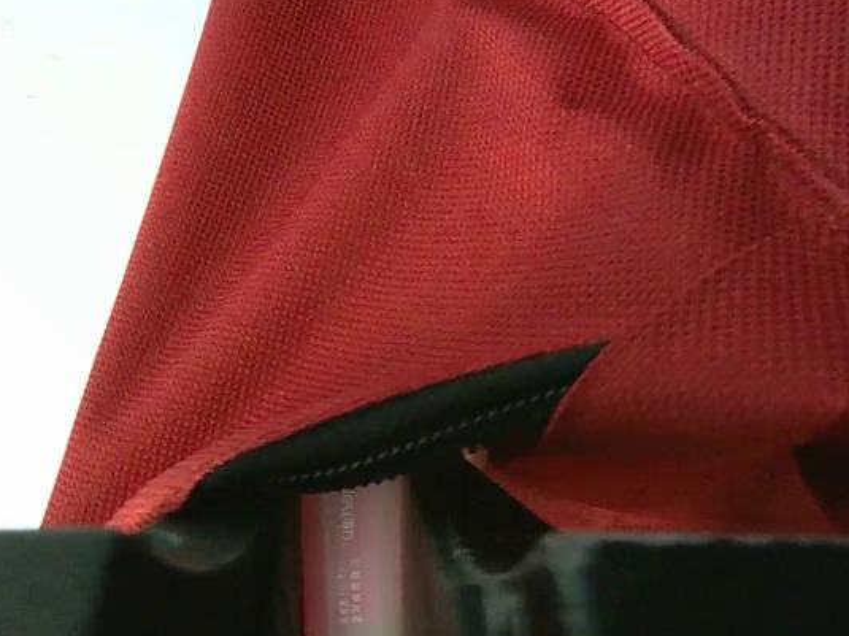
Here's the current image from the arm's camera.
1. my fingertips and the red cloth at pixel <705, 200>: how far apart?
83 millimetres
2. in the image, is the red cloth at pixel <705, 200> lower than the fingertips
no
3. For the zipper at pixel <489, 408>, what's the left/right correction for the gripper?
17 millimetres to the right
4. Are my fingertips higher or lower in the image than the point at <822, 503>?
higher
